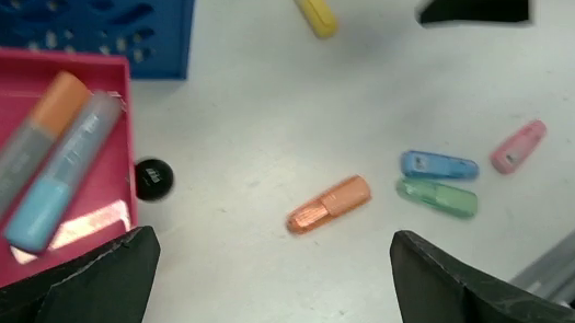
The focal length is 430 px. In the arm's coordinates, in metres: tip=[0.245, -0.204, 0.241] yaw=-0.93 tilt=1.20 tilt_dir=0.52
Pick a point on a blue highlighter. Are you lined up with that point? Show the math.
Blue highlighter: at (60, 181)
Spot straight below the gripper: (202, 285)
Error right in the image ≈ -0.103 m
Error up in the image ≈ 0.057 m
Image right, in the arm's axes = (cos(yaw), sin(yaw)) = (cos(-0.93), sin(-0.93)) = (0.598, -0.802)
Image up, in the arm's axes = (-sin(yaw), cos(yaw)) = (0.802, 0.598)
Move = error right * image right + error up * image up = -0.103 * (0.598, -0.802) + 0.057 * (0.802, 0.598) = (-0.016, 0.117) m
Goal = tip + move = (0.245, -0.204) + (-0.016, 0.117) = (0.229, -0.087) m
Distance to move = sqrt((-0.016)^2 + 0.117^2) = 0.118 m
Lined up (within 0.02 m)? 0.118 >= 0.02, so no
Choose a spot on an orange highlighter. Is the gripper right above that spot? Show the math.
Orange highlighter: at (22, 148)
Spot straight below the gripper: (202, 285)
Error right in the image ≈ -0.128 m
Error up in the image ≈ 0.078 m
Image right, in the arm's axes = (cos(yaw), sin(yaw)) = (cos(-0.93), sin(-0.93)) = (0.598, -0.802)
Image up, in the arm's axes = (-sin(yaw), cos(yaw)) = (0.802, 0.598)
Move = error right * image right + error up * image up = -0.128 * (0.598, -0.802) + 0.078 * (0.802, 0.598) = (-0.014, 0.149) m
Goal = tip + move = (0.245, -0.204) + (-0.014, 0.149) = (0.231, -0.055) m
Distance to move = sqrt((-0.014)^2 + 0.149^2) = 0.150 m
Lined up (within 0.02 m)? 0.150 >= 0.02, so no
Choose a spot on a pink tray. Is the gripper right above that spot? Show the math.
Pink tray: at (10, 88)
Spot straight below the gripper: (202, 285)
Error right in the image ≈ -0.144 m
Error up in the image ≈ 0.121 m
Image right, in the arm's axes = (cos(yaw), sin(yaw)) = (cos(-0.93), sin(-0.93)) = (0.598, -0.802)
Image up, in the arm's axes = (-sin(yaw), cos(yaw)) = (0.802, 0.598)
Move = error right * image right + error up * image up = -0.144 * (0.598, -0.802) + 0.121 * (0.802, 0.598) = (0.011, 0.188) m
Goal = tip + move = (0.245, -0.204) + (0.011, 0.188) = (0.256, -0.016) m
Distance to move = sqrt(0.011^2 + 0.188^2) = 0.188 m
Lined up (within 0.02 m)? 0.188 >= 0.02, so no
